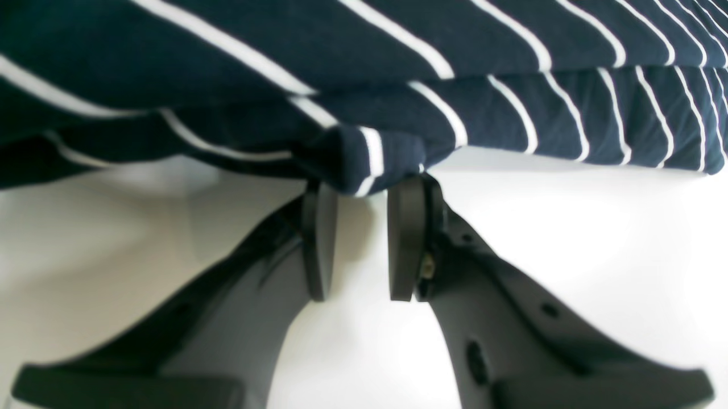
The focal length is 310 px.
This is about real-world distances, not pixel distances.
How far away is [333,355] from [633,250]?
0.167 metres

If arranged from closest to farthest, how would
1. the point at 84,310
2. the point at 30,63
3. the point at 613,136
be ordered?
the point at 30,63, the point at 84,310, the point at 613,136

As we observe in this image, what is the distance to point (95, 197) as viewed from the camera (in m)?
0.097

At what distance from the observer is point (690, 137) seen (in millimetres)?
165

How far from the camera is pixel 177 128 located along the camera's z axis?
0.083 meters

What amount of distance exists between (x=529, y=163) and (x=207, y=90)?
145mm

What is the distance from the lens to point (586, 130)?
0.437ft

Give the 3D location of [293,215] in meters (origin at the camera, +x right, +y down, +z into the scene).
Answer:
(-0.022, 0.002, 0.089)

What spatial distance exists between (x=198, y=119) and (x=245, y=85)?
18 millimetres

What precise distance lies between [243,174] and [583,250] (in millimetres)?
164

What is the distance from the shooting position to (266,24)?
0.072 meters

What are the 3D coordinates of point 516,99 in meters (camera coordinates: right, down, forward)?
(0.053, -0.039, 0.112)

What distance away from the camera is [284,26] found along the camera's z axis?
0.241 ft

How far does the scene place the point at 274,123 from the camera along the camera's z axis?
0.256 ft

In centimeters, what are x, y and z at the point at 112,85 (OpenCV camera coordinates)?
(-5.8, -2.8, 6.9)

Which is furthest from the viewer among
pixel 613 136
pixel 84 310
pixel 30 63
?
pixel 613 136

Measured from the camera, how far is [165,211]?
0.102 metres

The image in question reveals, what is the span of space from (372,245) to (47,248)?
0.103 meters

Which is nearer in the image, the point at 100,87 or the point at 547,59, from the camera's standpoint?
the point at 100,87

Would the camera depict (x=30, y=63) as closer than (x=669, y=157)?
Yes

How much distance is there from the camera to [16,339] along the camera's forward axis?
0.087 meters

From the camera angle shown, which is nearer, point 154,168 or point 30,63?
point 30,63

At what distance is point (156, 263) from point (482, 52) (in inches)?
4.77
